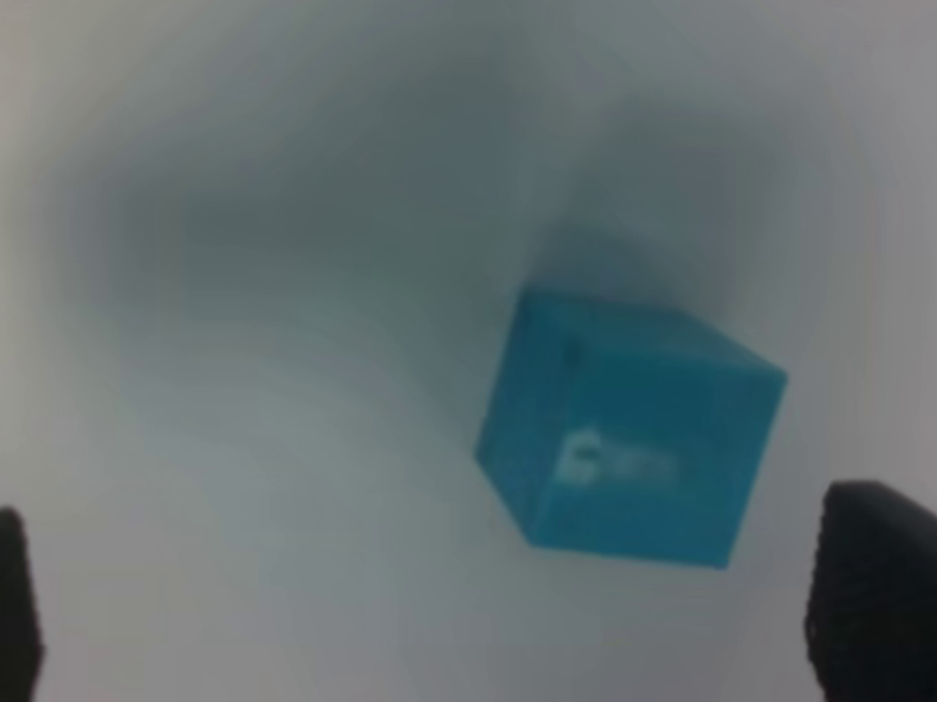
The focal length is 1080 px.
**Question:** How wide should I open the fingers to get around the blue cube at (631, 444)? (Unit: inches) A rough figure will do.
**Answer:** 2

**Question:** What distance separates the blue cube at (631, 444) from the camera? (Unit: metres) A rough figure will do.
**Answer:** 0.19

